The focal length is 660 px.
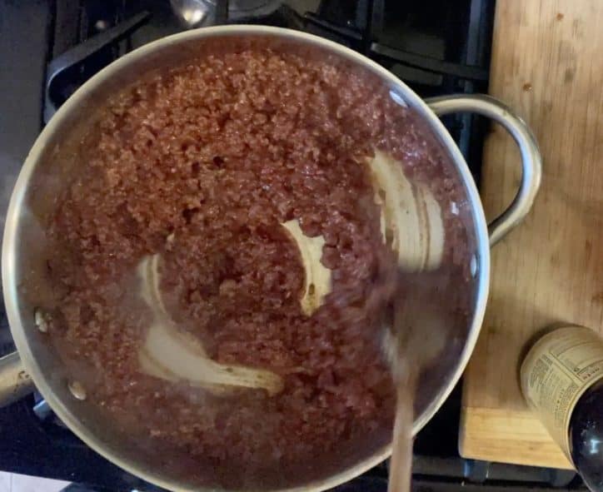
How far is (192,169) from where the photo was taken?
0.69m

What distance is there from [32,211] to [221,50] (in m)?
0.23

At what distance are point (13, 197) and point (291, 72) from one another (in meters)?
0.28

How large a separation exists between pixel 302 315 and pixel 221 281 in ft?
0.33

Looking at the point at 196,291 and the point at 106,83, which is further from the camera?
the point at 196,291

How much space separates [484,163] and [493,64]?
0.32 feet

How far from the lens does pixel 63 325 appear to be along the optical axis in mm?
667

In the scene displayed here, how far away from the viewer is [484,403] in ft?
2.19

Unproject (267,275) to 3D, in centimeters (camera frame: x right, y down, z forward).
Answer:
(-4, 3, 76)

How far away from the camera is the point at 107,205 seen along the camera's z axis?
672 millimetres

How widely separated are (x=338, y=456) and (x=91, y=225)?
35 cm

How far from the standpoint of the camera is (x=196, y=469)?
2.25 feet

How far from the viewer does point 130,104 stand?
63 centimetres

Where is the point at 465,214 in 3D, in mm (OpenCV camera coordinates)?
(153, -30, 621)

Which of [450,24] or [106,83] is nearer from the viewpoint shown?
[106,83]

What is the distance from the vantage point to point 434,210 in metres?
0.70

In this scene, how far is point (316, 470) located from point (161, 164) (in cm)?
35

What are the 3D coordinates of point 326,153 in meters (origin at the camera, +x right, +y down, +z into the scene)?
(0.03, -0.10, 0.69)

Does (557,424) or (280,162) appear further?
(280,162)

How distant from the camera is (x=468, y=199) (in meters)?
0.59

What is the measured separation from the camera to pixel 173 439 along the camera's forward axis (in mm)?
700
